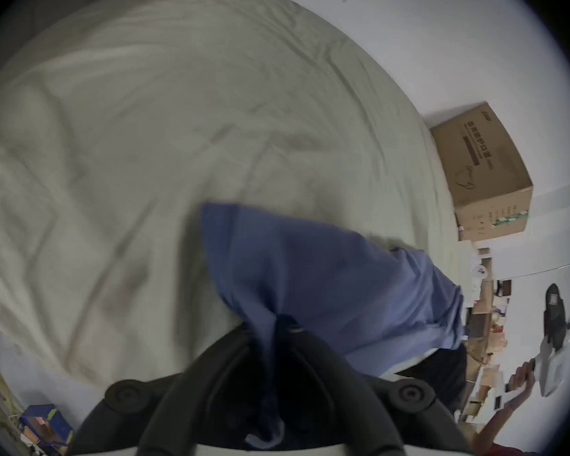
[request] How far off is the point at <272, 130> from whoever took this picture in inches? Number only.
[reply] 6.1
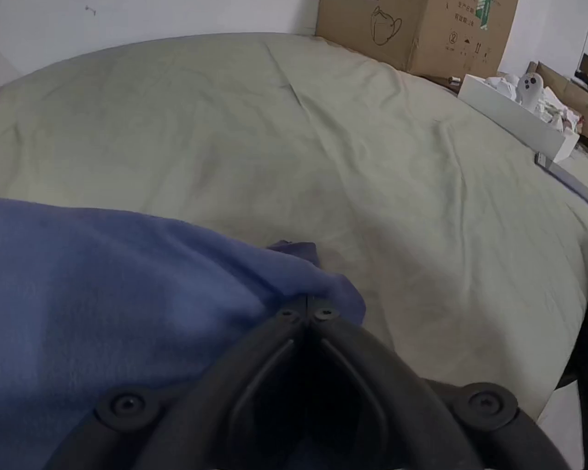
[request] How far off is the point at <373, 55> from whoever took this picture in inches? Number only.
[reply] 26.3
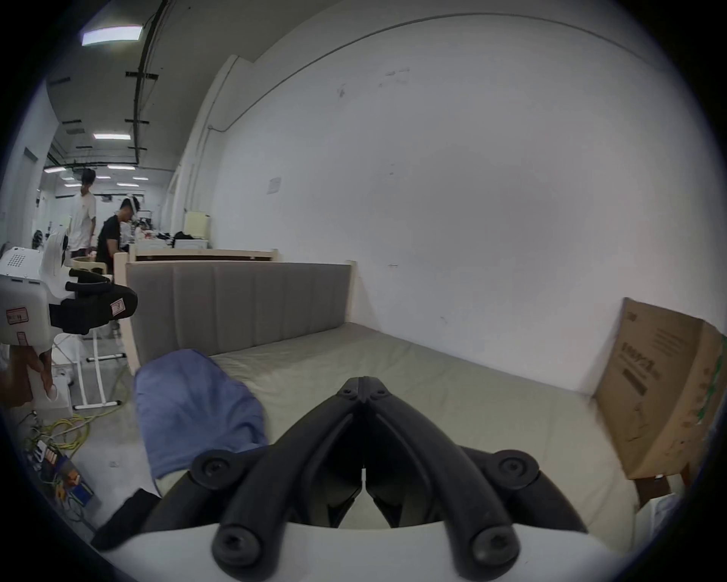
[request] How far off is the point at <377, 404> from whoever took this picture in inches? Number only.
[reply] 3.2
